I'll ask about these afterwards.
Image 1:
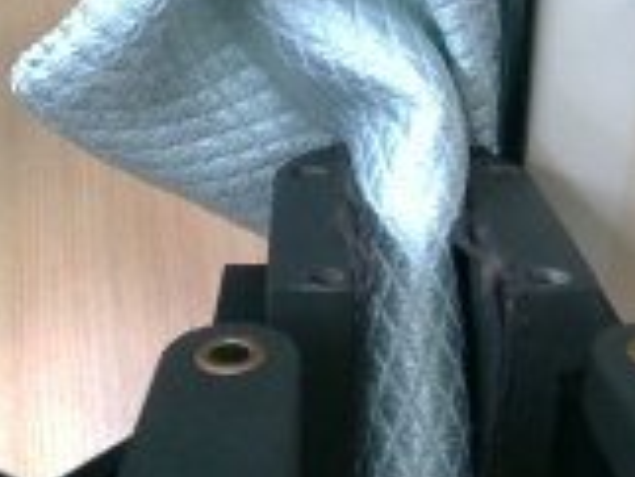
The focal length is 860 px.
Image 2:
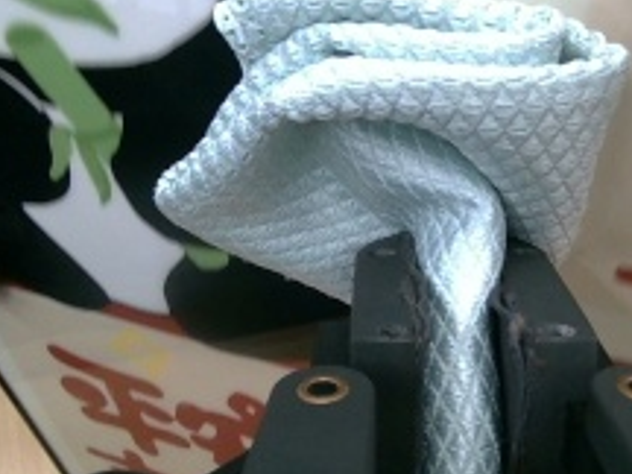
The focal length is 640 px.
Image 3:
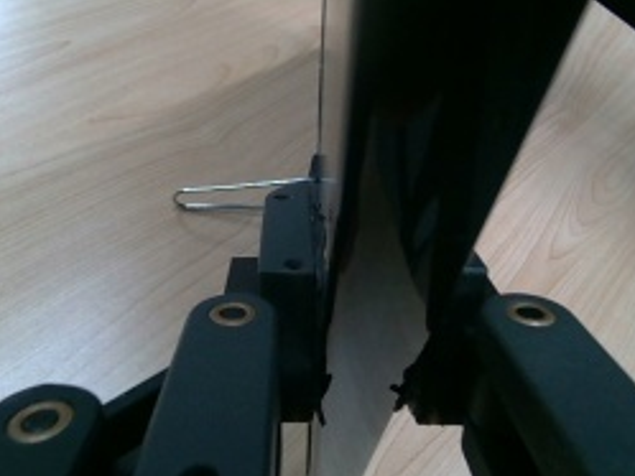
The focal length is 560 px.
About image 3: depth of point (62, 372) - 22.1 cm
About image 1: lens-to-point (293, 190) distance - 9.0 cm
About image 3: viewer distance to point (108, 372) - 22.7 cm
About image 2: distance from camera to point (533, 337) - 7.0 cm
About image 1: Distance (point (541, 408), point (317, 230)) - 2.6 cm
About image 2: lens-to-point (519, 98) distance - 7.1 cm
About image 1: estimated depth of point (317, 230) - 8.3 cm
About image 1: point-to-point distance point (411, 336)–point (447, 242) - 1.0 cm
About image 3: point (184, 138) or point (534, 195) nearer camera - point (184, 138)
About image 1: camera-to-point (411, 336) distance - 8.4 cm
